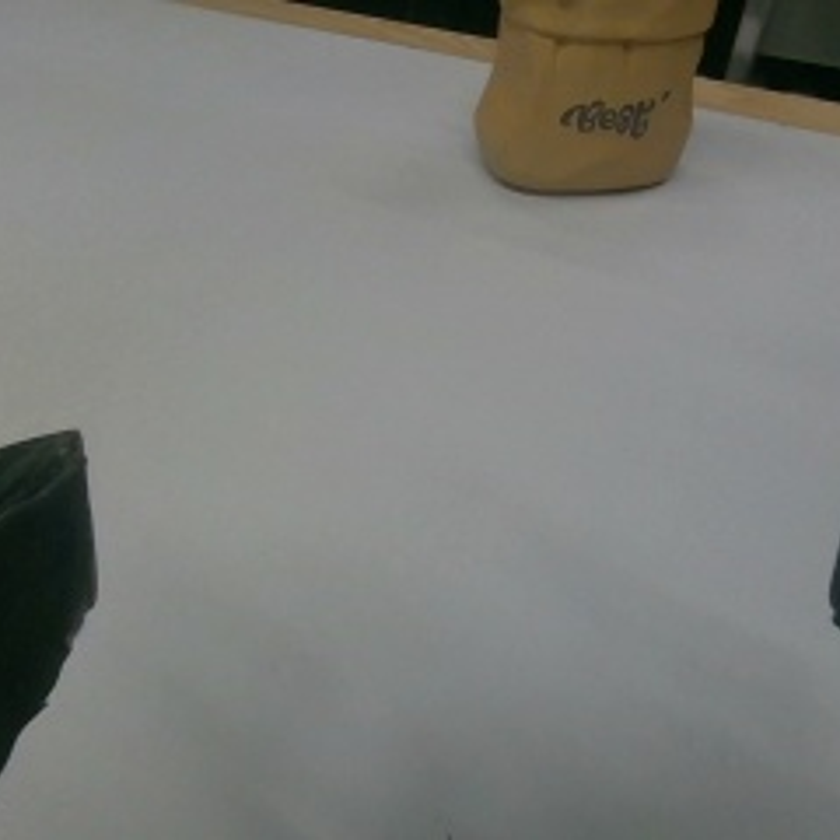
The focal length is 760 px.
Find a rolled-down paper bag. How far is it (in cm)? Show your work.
Pixel: (589, 96)
Opposite edges: (484, 96), (691, 96)
Span in the image = 691 - 484 = 207 px
Physical span ≈ 7.6 cm
Depth = focal length · physical span / span in the image = 760 · 7.6 / 207 = 27.9 cm
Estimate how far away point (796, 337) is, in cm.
23.6
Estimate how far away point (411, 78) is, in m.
0.398
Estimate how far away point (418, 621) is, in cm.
16.7
